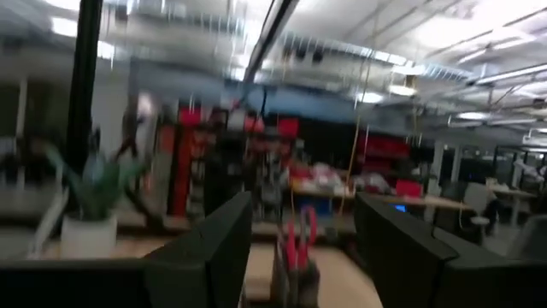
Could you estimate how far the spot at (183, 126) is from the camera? 256 cm.
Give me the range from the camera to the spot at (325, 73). 480 cm.
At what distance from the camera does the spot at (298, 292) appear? 41 cm.
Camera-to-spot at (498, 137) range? 482 cm.
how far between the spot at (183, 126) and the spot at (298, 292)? 237 cm.
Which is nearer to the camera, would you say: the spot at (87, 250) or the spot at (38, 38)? The spot at (87, 250).
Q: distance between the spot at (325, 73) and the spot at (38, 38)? 460 cm.
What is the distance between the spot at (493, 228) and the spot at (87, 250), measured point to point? 347 cm.
